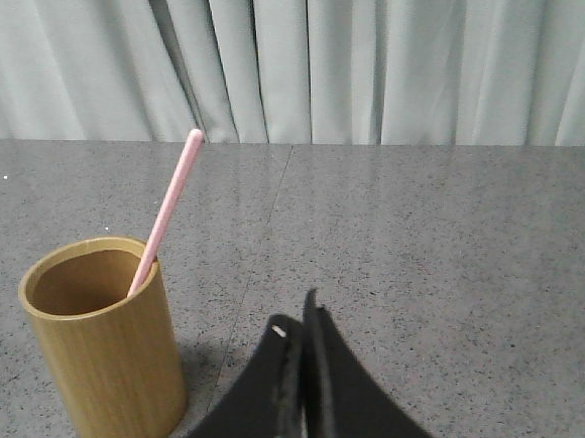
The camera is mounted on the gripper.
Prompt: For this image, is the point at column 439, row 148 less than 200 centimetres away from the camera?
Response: Yes

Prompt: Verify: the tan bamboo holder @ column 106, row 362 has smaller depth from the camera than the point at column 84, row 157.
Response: Yes

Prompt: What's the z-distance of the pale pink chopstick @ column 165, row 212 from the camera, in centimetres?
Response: 30.2 centimetres from the camera.

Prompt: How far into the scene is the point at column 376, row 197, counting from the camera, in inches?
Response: It's about 25.1 inches away.

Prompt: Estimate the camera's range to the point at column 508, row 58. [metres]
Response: Approximately 0.681 metres.

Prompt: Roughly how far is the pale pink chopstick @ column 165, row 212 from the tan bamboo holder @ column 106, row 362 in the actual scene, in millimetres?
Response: About 94 millimetres apart.

